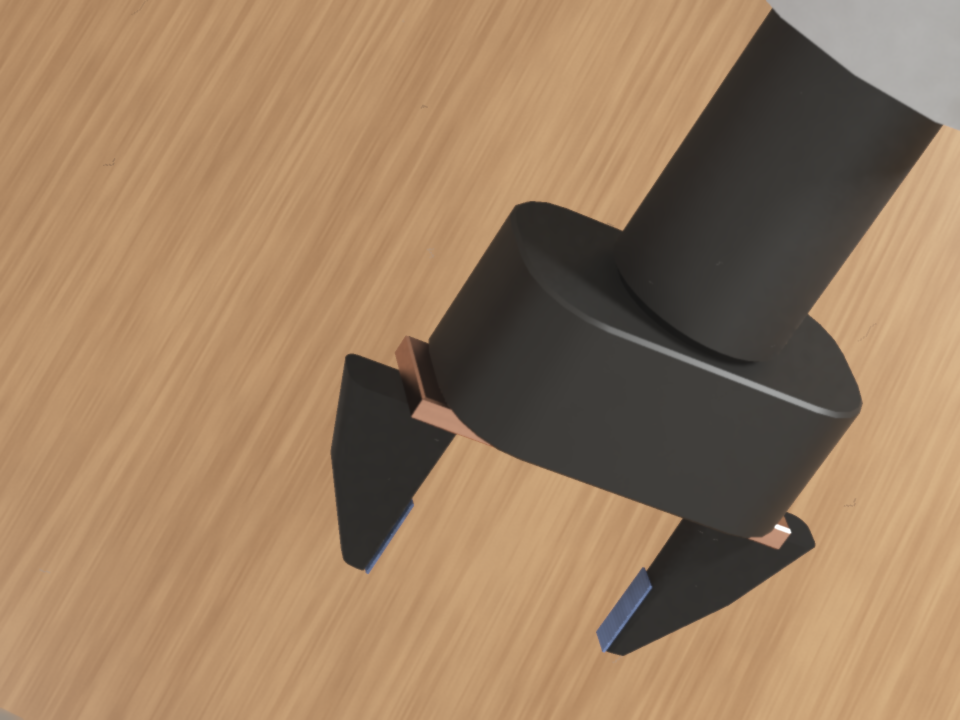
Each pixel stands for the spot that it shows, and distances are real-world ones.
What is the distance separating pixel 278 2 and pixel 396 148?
62mm

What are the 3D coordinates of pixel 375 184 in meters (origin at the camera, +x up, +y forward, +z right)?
(0.053, 0.903, -0.032)

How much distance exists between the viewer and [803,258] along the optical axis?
0.624 meters

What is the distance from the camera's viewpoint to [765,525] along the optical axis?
0.665 meters

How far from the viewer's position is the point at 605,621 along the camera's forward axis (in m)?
0.706

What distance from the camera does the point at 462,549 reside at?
860 millimetres

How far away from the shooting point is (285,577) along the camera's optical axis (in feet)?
2.814

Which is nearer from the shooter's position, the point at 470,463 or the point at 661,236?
the point at 661,236

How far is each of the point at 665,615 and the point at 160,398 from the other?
0.231m

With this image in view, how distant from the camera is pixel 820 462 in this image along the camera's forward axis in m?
0.661

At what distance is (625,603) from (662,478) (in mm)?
61

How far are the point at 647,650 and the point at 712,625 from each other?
0.066 ft

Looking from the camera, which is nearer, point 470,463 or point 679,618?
point 679,618

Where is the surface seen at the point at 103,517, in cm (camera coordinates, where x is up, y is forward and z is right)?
(-4.6, 86.5, -10.9)

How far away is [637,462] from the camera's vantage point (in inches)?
25.38

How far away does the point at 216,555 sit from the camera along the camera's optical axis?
86.0 centimetres

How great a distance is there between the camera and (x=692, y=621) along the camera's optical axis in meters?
0.701

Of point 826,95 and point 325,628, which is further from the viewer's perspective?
point 325,628

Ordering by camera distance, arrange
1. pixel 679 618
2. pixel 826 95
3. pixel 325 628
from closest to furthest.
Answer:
pixel 826 95 → pixel 679 618 → pixel 325 628

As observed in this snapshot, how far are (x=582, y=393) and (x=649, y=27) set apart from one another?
31.2 centimetres

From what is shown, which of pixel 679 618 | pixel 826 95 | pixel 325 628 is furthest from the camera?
pixel 325 628

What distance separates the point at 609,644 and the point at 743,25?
0.282 m

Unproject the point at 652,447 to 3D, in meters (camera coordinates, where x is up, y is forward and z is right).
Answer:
(-0.019, 0.643, 0.037)
